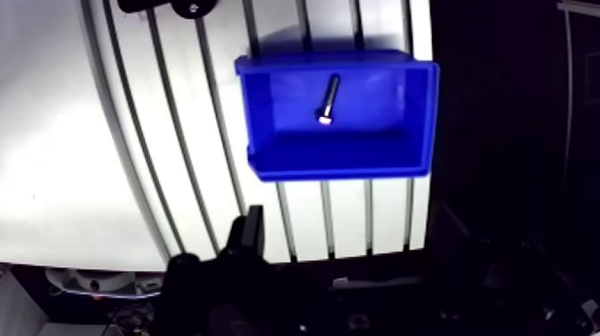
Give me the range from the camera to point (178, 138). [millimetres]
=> Around 368mm
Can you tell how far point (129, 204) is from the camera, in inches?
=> Around 15.8in
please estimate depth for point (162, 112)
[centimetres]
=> Around 35.2cm
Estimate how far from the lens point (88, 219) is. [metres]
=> Around 0.419m
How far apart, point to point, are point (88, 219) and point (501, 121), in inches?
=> Around 58.1in
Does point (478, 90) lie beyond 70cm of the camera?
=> Yes
